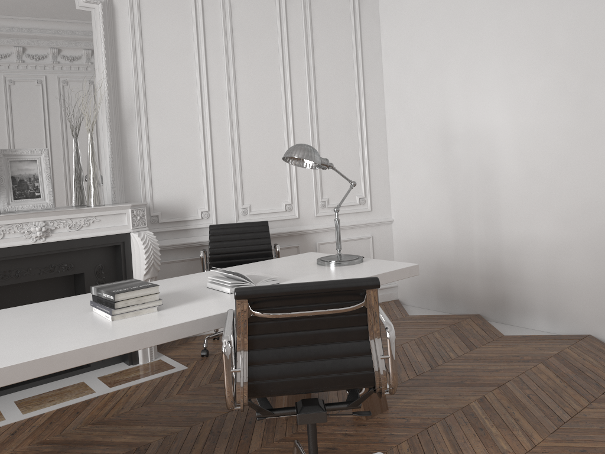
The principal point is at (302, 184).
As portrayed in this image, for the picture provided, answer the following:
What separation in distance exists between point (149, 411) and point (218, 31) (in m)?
2.99

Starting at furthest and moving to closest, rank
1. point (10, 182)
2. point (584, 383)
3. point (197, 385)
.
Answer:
point (10, 182)
point (197, 385)
point (584, 383)

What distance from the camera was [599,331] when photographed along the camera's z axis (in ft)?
12.1

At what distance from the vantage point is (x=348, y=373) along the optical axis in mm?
1779

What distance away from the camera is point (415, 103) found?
4817mm

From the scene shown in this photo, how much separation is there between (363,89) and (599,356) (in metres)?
2.91

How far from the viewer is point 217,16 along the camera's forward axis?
4435 mm

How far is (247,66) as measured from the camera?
4537 mm

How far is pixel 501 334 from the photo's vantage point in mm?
3864

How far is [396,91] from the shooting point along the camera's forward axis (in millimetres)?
4981

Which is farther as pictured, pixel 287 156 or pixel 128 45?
pixel 128 45

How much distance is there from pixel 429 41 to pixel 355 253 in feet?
6.73

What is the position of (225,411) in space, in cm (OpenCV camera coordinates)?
(-42, 125, 286)

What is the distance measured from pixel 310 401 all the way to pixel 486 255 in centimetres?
285

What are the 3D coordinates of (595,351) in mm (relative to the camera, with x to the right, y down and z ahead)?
(1918, 1091, 3415)

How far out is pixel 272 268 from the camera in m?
3.00

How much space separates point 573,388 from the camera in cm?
289

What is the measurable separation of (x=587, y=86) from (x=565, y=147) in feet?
1.47

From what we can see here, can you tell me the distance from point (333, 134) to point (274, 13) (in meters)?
1.20

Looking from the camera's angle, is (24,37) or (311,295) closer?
(311,295)

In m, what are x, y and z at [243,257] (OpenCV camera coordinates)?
(-0.46, 0.57, 4.12)

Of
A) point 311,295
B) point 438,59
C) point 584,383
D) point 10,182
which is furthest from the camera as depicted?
point 438,59
